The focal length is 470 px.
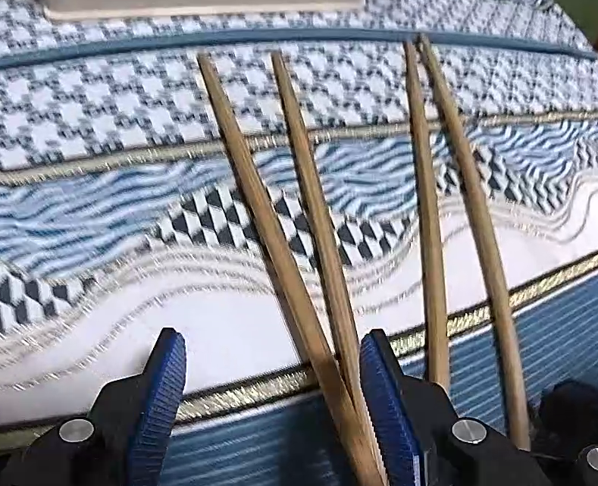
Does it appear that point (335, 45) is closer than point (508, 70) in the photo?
Yes

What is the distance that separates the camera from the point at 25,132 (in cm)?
16.3

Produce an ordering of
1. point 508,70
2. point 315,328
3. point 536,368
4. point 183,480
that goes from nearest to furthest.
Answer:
point 183,480 → point 315,328 → point 536,368 → point 508,70

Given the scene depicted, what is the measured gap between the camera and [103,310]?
14.1 cm

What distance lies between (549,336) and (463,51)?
19.1cm

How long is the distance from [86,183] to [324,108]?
113 millimetres

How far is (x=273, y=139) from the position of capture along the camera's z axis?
0.195 meters

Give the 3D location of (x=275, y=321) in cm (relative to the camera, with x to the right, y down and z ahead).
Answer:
(-0.8, 2.7, 15.6)

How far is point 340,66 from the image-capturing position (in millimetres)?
234

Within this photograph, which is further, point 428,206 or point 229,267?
point 428,206

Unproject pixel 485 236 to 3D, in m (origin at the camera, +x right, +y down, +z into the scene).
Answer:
(0.083, -0.002, 0.197)

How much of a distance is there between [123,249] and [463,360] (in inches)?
5.16

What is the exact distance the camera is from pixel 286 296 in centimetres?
15.9

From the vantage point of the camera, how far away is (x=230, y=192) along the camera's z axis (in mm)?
176

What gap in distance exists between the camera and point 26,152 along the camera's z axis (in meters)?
0.159

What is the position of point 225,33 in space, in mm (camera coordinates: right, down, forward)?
(-37, -107, 220)

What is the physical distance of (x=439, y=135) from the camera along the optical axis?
0.228m

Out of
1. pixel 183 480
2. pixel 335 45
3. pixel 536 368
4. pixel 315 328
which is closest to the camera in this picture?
pixel 183 480

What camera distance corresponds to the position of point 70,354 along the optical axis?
131 millimetres

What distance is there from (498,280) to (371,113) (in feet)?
0.327

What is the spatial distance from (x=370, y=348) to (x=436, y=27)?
9.56 inches

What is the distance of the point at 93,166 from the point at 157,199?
0.030 metres

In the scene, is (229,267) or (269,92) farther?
(269,92)
